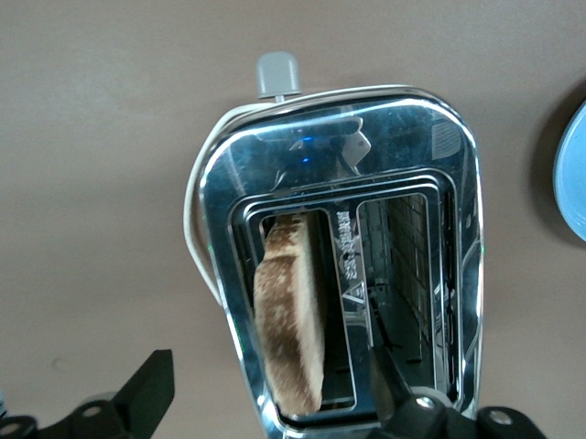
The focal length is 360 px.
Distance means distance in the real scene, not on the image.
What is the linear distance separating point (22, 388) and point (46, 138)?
331 millimetres

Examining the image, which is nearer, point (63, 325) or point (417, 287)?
point (417, 287)

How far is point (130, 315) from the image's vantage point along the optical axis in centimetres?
41.9

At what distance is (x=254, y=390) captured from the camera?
226 millimetres

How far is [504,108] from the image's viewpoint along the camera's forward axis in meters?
0.344

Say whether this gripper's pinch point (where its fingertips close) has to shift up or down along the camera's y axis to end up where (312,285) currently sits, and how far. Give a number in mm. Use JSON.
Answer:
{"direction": "up", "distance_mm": 28}

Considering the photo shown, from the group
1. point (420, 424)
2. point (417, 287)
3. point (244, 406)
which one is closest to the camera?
point (420, 424)

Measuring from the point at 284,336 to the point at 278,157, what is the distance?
0.086 metres

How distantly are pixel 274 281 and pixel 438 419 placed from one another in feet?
0.289

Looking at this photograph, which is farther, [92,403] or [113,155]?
[113,155]

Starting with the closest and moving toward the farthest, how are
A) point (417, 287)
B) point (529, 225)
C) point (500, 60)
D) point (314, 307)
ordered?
point (314, 307)
point (417, 287)
point (500, 60)
point (529, 225)

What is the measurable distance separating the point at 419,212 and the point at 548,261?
0.294 metres

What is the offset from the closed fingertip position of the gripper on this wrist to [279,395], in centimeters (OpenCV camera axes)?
(0.2, 2.3, 1.0)

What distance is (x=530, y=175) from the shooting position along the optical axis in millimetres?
364

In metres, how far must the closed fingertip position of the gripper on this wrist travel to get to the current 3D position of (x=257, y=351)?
0.053

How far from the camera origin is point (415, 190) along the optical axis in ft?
0.604

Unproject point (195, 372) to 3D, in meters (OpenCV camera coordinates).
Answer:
(-0.127, 0.189, 0.446)

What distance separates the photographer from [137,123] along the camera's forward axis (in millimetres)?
350

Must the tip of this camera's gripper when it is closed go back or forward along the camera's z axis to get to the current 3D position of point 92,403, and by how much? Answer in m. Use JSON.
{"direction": "back", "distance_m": 0.056}

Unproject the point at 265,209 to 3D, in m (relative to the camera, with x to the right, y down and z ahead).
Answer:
(-0.016, -0.007, 0.188)

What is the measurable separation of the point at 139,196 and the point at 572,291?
499 mm

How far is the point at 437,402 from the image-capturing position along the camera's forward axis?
105mm

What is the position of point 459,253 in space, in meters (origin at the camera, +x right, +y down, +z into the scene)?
(0.091, 0.017, 0.197)

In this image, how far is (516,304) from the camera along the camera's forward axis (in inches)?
16.30

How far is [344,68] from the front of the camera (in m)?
0.334

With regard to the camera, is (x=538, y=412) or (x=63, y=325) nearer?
(x=63, y=325)

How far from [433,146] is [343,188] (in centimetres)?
4.9
